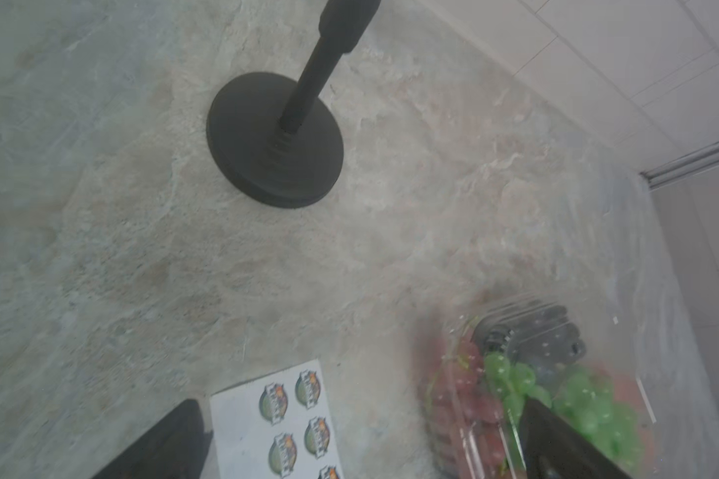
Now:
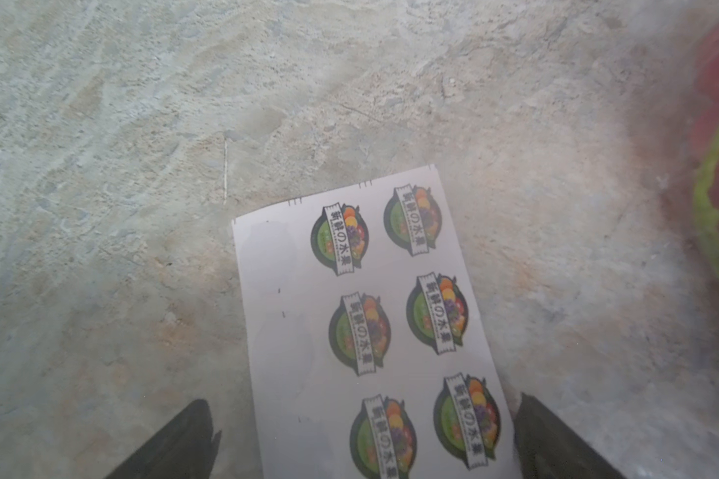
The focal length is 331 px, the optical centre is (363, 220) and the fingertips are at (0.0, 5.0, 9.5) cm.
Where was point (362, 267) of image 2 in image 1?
[284, 418]
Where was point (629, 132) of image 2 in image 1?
[412, 355]
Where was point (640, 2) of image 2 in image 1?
[423, 299]
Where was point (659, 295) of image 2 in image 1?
[412, 427]
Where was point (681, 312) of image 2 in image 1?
[417, 434]
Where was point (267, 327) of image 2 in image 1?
[233, 463]
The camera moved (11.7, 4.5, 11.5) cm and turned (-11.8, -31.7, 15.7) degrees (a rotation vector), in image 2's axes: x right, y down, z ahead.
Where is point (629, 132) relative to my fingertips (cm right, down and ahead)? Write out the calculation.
Same point in image 1: (412, 355)
Lens distortion: small, but non-square pixels can throw off triangulation
Estimated depth ≈ 11.0 cm
Right of the camera = (x - centre x) × depth / focal length = (629 - 363) × 11.0 / 331 = 8.8 cm
Down from the camera = (y - centre y) × depth / focal length = (132 - 220) × 11.0 / 331 = -2.9 cm
Offset = (right, down, depth) - fingertips = (8.8, -2.9, 11.0) - (0.0, 5.0, 9.5) = (8.8, -7.9, 1.5) cm
Would closing now pinch that exact spot? no
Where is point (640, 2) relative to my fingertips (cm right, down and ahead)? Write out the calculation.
Same point in image 1: (423, 299)
Lens distortion: small, but non-square pixels can throw off triangulation
Estimated depth ≈ 11.9 cm
Right of the camera ≈ 10.0 cm
Down from the camera ≈ -7.4 cm
Offset = (right, down, depth) - fingertips = (10.0, -7.4, 11.9) - (0.0, 5.0, 9.5) = (10.0, -12.4, 2.4) cm
Would closing now pinch that exact spot? no
